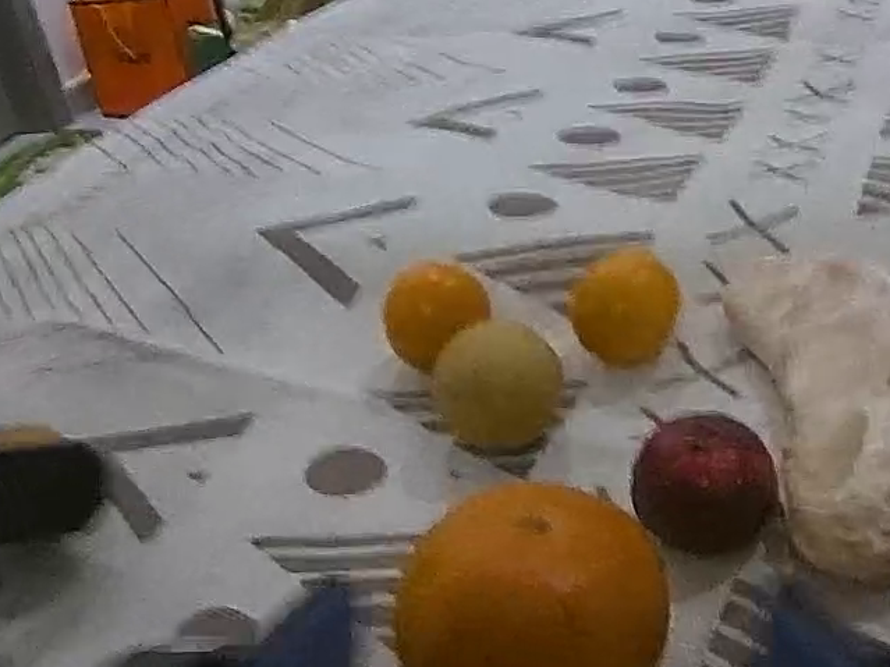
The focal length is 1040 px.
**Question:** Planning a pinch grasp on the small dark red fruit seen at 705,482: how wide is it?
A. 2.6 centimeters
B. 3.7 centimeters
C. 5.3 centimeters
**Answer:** A. 2.6 centimeters

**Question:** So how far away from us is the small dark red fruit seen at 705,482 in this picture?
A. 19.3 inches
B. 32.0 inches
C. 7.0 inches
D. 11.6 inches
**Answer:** C. 7.0 inches

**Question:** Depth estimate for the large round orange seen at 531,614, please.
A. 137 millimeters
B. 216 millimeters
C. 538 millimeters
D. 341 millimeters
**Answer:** A. 137 millimeters

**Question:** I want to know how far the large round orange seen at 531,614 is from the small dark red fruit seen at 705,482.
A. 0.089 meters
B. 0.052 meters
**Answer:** B. 0.052 meters

